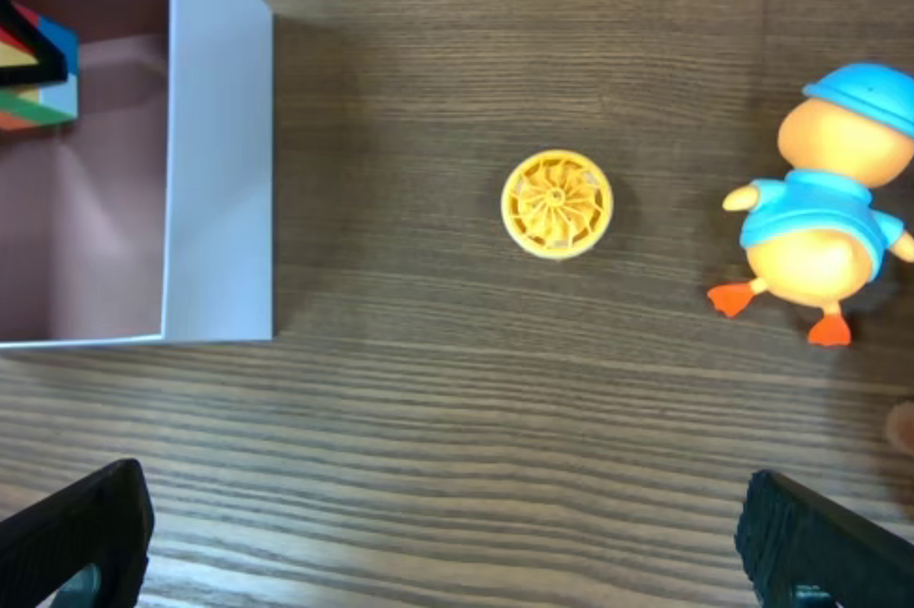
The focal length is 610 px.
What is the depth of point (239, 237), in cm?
30.0
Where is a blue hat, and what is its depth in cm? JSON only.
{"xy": [881, 92], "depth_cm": 24.0}
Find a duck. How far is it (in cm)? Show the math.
Pixel: (819, 241)
Endpoints: (808, 305), (848, 64)
Size in pixels = √((848 − 808)² + (305 − 64)²) = 244 px
Physical size ≈ 10.1 cm
Distance from the camera = focal length × physical size ÷ size in pixels = 610 × 10.1 ÷ 244 = 25.2 cm
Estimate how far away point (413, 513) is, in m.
0.304
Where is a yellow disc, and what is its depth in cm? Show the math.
Pixel: (556, 203)
Endpoints: (518, 166), (595, 243)
Size in pixels = √((595 − 518)² + (243 − 166)²) = 109 px
Physical size ≈ 5.1 cm
Distance from the camera = focal length × physical size ÷ size in pixels = 610 × 5.1 ÷ 109 = 28.5 cm
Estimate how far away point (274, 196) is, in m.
0.338
